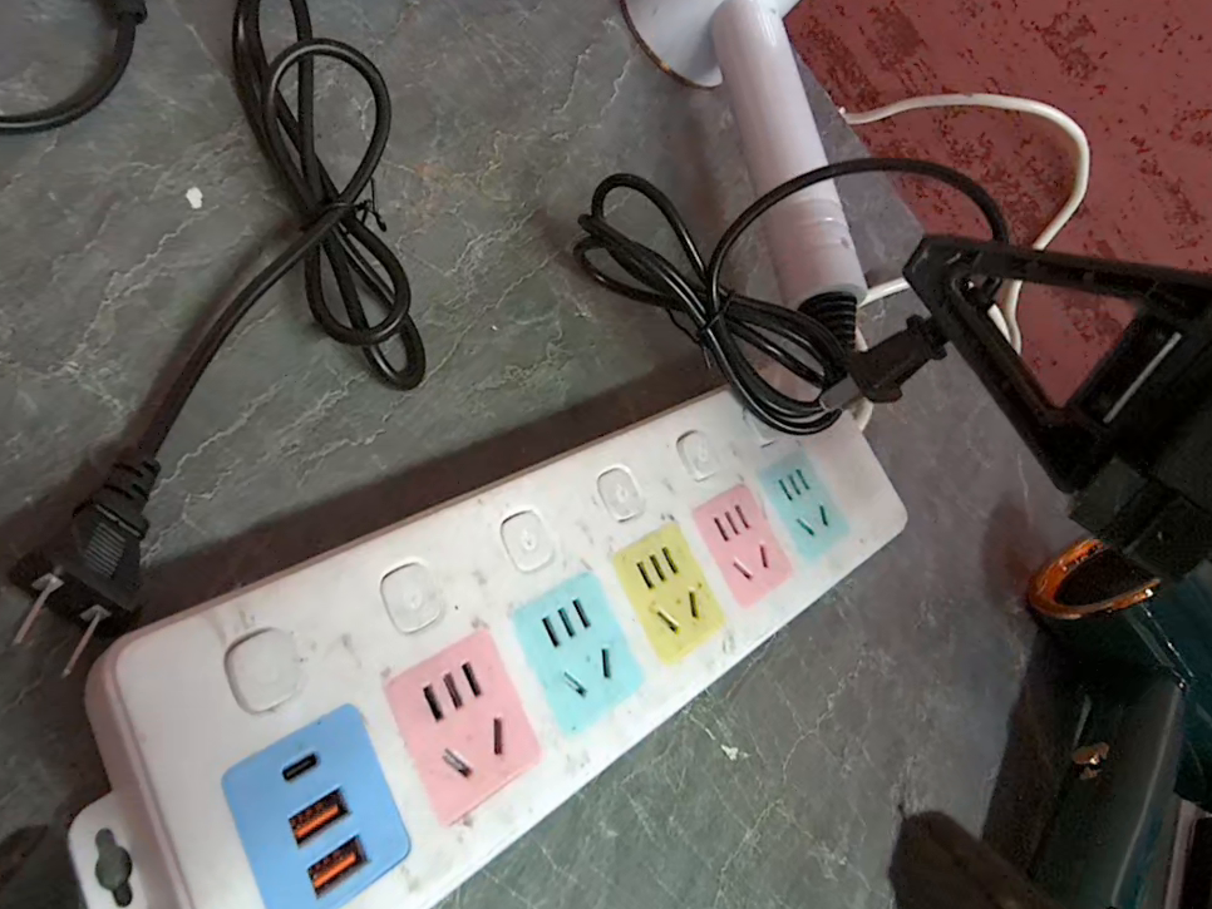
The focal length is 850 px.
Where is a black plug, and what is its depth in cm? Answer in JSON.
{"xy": [77, 579], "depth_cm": 18.7}
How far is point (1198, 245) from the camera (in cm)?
51.3
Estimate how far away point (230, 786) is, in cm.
17.6
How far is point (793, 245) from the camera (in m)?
0.372
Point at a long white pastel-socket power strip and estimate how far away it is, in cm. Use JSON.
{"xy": [344, 730], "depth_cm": 19.3}
